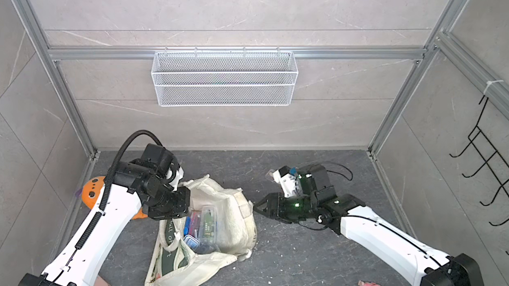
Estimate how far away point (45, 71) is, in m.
0.95
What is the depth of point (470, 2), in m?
0.81
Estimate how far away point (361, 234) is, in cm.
56.4
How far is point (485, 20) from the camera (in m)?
0.77
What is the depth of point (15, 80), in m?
0.81
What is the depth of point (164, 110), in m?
1.13
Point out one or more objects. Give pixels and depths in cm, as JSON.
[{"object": "cream canvas tote bag leaves", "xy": [176, 268], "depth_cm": 72.2}, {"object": "black wire hook rack", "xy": [490, 163], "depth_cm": 74.9}, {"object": "white wire mesh basket", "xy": [243, 82], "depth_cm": 95.5}, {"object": "blue item inside bag", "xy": [193, 229], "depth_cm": 92.4}]
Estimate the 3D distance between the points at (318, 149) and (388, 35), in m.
0.47
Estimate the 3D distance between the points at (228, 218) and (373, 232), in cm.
43.1
